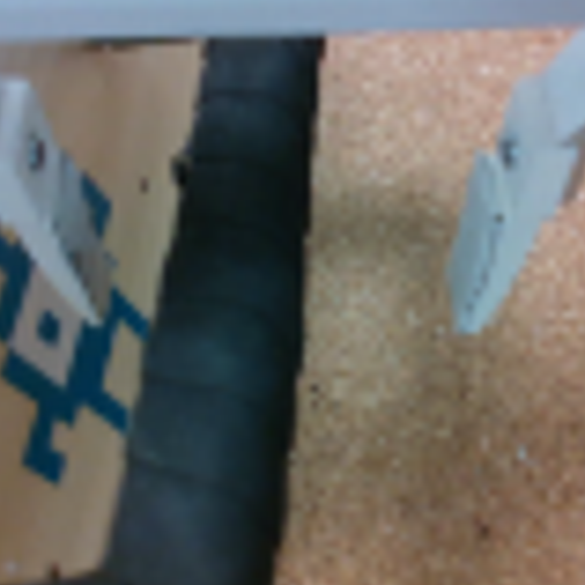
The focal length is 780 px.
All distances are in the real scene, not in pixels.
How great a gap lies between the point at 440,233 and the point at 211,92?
170mm

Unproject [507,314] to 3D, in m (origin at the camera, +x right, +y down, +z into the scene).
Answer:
(0.081, 0.008, 0.295)

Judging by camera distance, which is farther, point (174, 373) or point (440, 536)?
point (440, 536)

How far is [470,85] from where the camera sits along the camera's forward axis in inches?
14.31

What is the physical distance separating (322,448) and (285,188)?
153mm

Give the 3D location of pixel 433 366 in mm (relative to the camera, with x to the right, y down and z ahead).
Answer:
(53, 28, 294)

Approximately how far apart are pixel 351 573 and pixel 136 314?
113 mm

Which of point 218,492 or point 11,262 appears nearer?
point 218,492

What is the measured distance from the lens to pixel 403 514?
0.881 feet

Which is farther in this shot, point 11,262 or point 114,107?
point 114,107

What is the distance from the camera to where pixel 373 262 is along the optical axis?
32.8cm

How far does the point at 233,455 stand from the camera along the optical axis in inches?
5.12

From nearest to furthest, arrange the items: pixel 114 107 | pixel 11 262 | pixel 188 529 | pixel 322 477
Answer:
pixel 188 529 < pixel 11 262 < pixel 114 107 < pixel 322 477

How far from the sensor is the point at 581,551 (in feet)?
0.801

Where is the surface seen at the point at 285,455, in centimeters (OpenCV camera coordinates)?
(-0.1, 2.9, 13.9)

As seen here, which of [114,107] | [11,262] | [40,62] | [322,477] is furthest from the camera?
[322,477]

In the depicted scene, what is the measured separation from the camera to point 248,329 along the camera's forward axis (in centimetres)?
14.2

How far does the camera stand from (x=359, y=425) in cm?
29.1

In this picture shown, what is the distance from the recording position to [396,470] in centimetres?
27.8

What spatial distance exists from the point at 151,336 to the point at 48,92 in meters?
0.106

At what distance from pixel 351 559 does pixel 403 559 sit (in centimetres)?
1.8

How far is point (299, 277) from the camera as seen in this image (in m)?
0.157

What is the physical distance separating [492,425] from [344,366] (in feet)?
0.204
